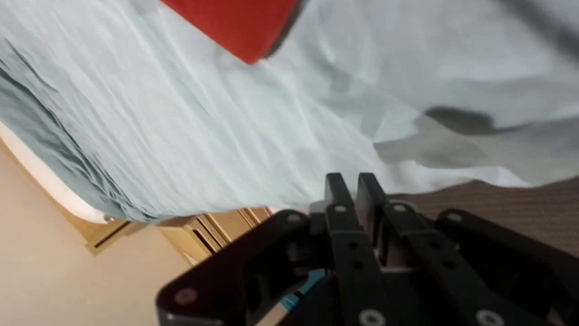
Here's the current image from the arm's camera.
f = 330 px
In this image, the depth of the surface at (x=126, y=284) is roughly 147.6 cm.
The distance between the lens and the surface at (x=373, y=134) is 18.9 cm.
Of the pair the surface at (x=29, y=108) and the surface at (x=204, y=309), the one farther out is the surface at (x=29, y=108).
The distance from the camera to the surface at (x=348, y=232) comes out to 10.4 cm.
